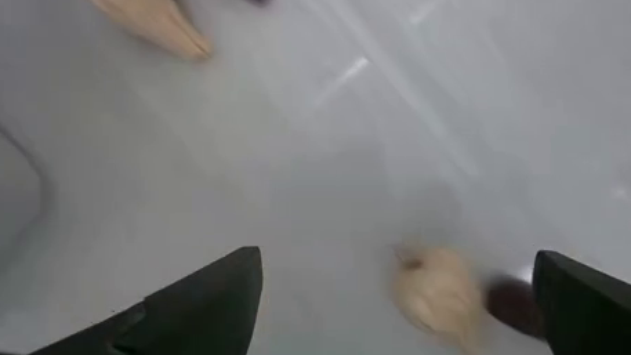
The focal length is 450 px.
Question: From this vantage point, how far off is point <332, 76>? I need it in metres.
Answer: About 0.236 m.

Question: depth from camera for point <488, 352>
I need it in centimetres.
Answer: About 23.3 cm.

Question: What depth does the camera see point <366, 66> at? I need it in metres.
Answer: About 0.235 m.

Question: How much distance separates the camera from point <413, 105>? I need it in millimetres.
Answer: About 233 mm.

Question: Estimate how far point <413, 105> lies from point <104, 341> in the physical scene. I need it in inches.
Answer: About 7.8 in.

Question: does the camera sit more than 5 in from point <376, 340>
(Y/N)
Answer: Y.

